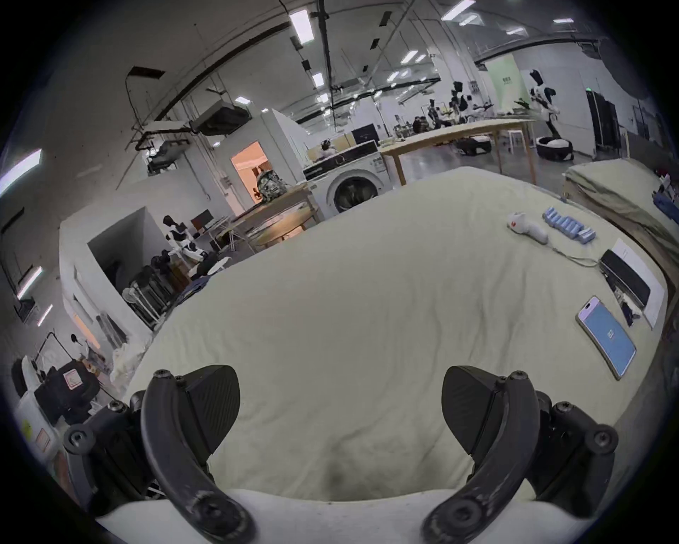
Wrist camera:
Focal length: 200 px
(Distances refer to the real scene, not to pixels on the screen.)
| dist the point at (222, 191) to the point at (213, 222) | 1.02 m |
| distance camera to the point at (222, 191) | 5.29 m |
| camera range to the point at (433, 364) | 0.27 m |
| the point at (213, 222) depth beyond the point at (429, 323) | 4.90 m |
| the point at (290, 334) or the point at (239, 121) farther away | the point at (239, 121) |
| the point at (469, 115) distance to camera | 2.56 m |
